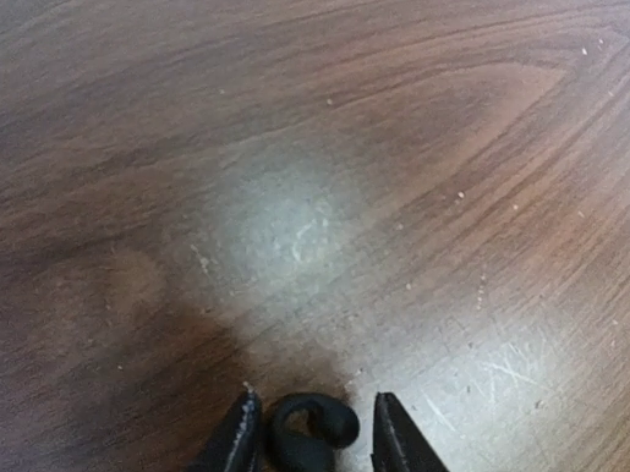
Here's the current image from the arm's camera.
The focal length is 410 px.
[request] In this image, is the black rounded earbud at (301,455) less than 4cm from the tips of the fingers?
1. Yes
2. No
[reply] 1. Yes
